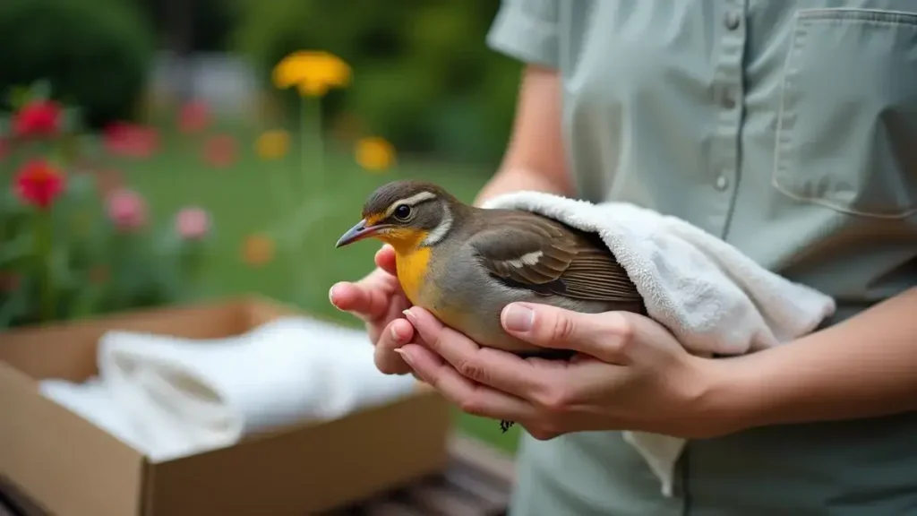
the bird at (489, 262) z distance from camera (inches) ... 25.9
3D dist the bird at (489, 262) to the white towel at (229, 382) (inches) ... 10.0
